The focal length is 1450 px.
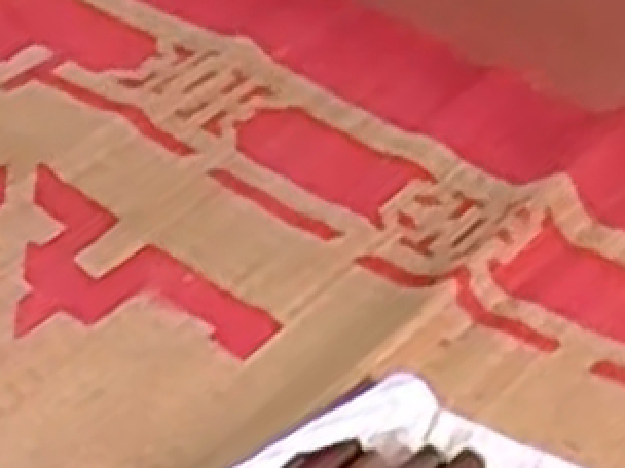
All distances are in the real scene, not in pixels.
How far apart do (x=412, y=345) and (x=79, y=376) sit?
0.772 feet

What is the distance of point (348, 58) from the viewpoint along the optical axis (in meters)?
1.319

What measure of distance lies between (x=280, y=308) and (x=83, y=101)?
0.983ft

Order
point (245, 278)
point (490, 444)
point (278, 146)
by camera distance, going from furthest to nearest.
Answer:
point (278, 146) → point (245, 278) → point (490, 444)

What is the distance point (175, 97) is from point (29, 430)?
0.386 metres

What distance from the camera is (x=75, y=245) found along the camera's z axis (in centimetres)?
111.2

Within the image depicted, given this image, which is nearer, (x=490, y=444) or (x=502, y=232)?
(x=490, y=444)

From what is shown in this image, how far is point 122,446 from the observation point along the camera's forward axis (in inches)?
37.57

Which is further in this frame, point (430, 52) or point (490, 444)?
point (430, 52)

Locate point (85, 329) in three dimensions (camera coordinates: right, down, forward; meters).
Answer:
(-0.164, 0.069, 1.042)

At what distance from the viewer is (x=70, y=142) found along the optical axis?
118.1cm

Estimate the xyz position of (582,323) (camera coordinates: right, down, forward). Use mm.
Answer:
(194, 64, 1072)

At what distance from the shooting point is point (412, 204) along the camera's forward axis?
1.169 metres

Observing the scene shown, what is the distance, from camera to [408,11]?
53.88 inches

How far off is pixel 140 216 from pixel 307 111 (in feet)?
0.655

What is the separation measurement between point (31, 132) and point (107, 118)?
66 mm

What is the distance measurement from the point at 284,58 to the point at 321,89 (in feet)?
0.265

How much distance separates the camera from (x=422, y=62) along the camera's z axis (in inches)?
51.13

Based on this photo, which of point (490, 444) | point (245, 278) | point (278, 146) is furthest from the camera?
point (278, 146)

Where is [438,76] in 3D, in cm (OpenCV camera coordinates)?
(11.0, -13.9, 128.8)

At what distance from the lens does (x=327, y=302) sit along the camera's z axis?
42.42 inches

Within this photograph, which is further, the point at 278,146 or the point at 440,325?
the point at 278,146

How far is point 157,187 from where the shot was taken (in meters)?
1.154
